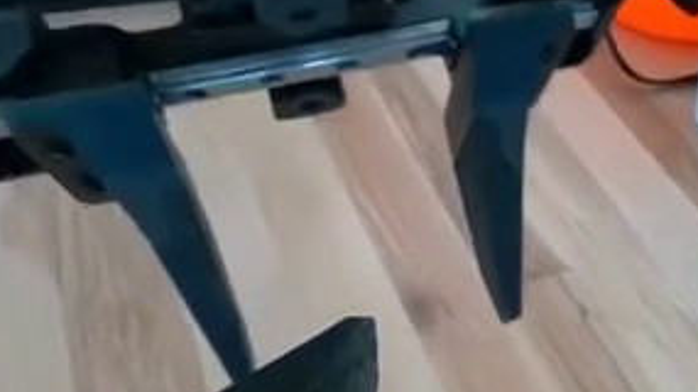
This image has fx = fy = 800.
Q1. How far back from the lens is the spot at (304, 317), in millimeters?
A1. 357 mm

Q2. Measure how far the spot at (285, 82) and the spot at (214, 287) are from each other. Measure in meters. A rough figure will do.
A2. 0.06 m

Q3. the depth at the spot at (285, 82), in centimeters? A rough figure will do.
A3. 22 cm

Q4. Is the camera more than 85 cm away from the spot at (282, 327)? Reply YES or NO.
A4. NO

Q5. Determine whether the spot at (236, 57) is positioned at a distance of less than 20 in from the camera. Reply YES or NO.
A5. YES

